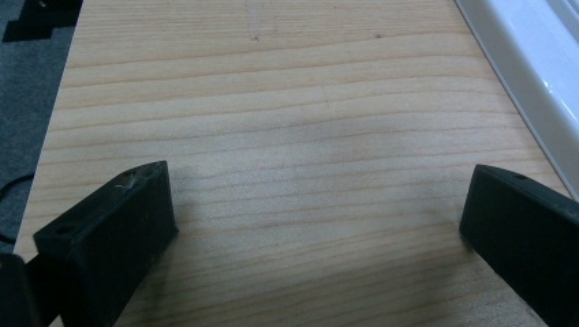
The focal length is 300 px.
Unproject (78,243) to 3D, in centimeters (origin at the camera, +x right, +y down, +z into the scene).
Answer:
(-3.9, 1.5, 5.4)

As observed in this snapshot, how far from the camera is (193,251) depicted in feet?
0.304

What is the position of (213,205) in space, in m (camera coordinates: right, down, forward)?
(-0.025, 0.014, 0.099)

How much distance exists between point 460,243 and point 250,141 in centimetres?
7.8

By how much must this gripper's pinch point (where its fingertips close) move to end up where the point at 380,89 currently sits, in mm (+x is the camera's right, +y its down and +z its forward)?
(27, -38, 6)

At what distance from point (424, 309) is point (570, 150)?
0.269 feet

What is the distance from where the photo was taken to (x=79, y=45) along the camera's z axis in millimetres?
129

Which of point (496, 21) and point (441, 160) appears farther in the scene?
point (496, 21)

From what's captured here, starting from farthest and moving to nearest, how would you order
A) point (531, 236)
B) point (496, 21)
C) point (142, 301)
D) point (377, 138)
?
point (496, 21)
point (377, 138)
point (142, 301)
point (531, 236)

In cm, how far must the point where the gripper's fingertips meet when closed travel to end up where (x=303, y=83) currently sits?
4.1

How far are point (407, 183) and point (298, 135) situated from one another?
0.138 feet

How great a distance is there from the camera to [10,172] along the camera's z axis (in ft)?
2.585

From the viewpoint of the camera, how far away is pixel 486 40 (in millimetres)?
130

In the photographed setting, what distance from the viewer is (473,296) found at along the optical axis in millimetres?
87

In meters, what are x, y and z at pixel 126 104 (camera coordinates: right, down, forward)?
(-0.064, -0.023, 0.116)

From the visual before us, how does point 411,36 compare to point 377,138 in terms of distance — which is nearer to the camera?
point 377,138

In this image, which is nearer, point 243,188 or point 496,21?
point 243,188

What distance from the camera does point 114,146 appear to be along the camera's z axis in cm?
10.8

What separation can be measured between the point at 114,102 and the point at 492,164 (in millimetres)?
144

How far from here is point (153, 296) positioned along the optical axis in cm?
8.7

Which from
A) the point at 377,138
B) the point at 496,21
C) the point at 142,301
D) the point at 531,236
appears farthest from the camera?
the point at 496,21

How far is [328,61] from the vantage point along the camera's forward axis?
125mm

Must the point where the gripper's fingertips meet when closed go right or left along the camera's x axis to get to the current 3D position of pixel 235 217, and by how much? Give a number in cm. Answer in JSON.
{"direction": "left", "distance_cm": 2.7}

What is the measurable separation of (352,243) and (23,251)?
0.098 meters

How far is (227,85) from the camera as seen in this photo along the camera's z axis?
0.393 ft

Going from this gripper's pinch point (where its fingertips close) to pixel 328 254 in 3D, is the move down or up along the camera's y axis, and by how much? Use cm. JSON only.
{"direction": "down", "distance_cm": 2.1}
